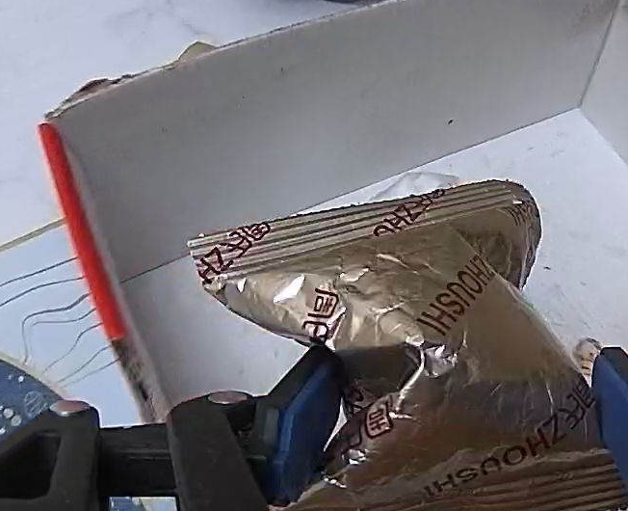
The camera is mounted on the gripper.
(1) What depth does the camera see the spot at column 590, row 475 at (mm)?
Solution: 132 mm
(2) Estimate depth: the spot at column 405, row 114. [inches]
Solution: 13.2 in
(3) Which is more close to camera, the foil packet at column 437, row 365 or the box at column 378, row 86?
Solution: the foil packet
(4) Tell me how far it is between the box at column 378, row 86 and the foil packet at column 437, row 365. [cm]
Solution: 21.0 cm
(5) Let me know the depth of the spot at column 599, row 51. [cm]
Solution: 35.9 cm
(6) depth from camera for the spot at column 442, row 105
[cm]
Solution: 34.3 cm
